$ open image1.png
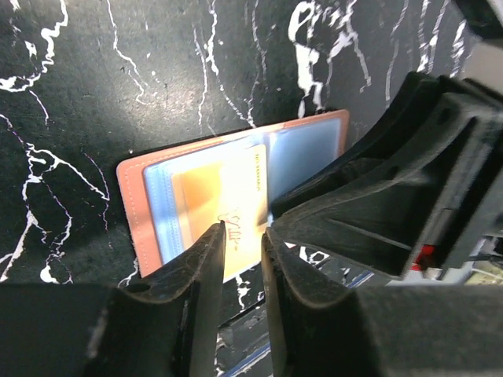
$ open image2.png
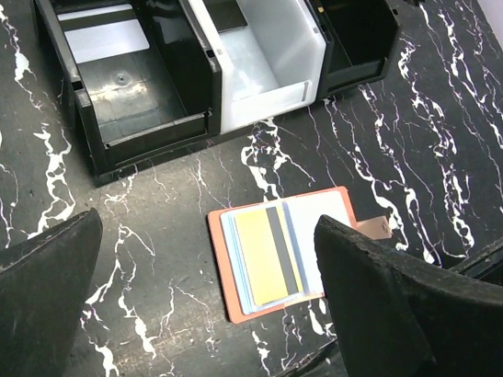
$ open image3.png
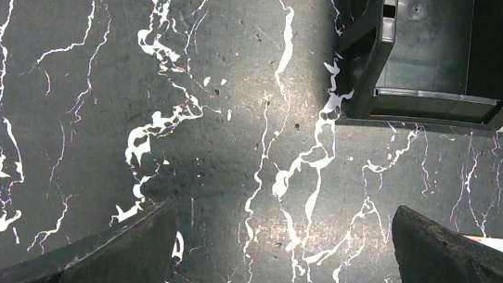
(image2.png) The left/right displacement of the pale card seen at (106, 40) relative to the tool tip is 4 inches to the left.
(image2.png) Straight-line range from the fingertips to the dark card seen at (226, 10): 13 inches.
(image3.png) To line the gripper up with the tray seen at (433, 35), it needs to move 5 inches to the right.
